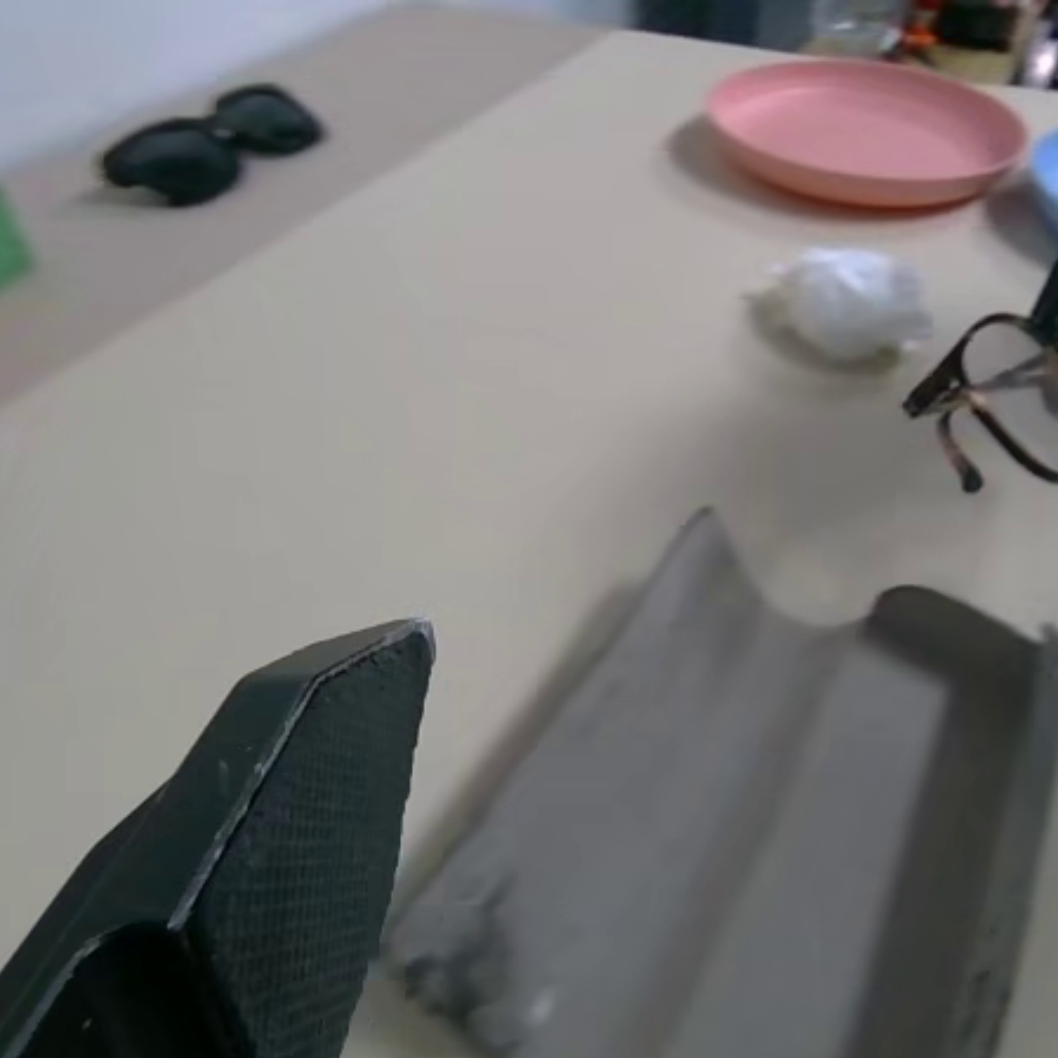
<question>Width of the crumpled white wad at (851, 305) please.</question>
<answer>~4.9 cm.</answer>
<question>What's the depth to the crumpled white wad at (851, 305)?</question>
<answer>~37.2 cm.</answer>
